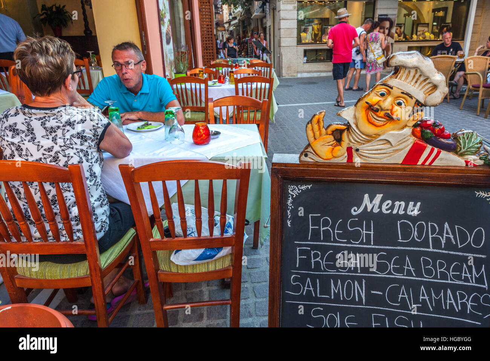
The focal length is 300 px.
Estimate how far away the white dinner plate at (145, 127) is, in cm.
260.5
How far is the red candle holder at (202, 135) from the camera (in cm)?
212.1
